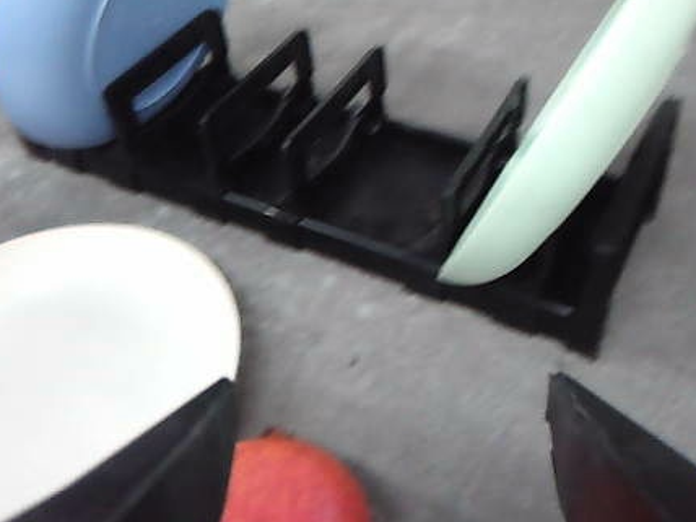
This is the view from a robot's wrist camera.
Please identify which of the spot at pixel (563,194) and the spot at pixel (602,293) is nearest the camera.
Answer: spot at pixel (563,194)
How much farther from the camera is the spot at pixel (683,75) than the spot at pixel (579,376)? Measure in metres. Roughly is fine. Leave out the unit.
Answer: 0.14
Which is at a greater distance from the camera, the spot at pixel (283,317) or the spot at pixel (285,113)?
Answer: spot at pixel (285,113)
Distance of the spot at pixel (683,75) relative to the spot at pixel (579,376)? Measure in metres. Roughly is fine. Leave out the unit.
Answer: 0.26
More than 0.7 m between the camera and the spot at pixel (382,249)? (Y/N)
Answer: N
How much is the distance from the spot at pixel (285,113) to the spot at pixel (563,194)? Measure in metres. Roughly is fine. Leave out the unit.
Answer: 0.25
